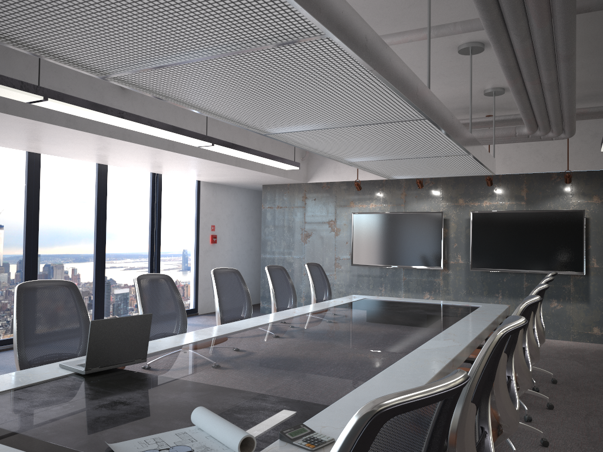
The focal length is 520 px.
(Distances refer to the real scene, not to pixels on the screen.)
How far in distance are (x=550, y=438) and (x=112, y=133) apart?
5061 mm

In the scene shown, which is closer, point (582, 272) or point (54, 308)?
point (54, 308)

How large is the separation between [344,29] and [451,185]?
6.82 metres

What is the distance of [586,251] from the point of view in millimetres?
7713

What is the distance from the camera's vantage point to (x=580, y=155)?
7.79 meters

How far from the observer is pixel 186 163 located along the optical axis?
7564 millimetres

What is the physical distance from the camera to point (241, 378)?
2621 millimetres

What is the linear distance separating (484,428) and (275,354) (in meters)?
1.41

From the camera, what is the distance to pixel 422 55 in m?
5.32

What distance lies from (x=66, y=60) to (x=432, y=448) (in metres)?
2.38

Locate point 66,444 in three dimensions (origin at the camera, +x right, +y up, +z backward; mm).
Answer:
(-790, -736, -1757)

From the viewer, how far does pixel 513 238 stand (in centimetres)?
807

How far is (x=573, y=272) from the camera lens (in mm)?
7666

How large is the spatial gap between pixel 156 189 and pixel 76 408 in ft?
23.7

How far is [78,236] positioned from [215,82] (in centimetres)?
563

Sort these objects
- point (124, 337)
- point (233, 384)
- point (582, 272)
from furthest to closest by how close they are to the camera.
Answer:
point (582, 272) → point (124, 337) → point (233, 384)

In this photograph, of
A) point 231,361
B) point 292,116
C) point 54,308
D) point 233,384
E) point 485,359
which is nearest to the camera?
point 485,359

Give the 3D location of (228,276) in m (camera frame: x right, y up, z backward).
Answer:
(-0.71, -0.49, -5.11)

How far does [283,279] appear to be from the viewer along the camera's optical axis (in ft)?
19.0

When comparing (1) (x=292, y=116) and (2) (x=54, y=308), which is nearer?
(2) (x=54, y=308)

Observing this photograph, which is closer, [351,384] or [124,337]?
[351,384]

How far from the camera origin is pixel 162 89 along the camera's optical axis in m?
3.05

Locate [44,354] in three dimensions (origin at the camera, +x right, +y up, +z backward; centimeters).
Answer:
(-158, -79, -321)
